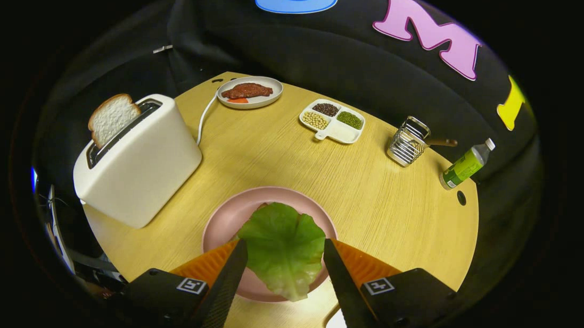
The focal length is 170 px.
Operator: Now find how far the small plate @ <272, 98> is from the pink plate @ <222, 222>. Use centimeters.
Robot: Around 38.2 cm, point to point.
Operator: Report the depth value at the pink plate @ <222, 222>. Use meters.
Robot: Roughly 0.236 m.
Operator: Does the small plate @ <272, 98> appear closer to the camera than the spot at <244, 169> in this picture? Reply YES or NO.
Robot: NO.
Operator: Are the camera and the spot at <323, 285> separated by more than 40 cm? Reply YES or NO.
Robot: NO.
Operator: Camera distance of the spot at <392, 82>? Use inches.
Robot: 16.4 in from the camera.
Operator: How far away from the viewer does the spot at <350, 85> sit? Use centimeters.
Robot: Roughly 50.6 cm from the viewpoint.
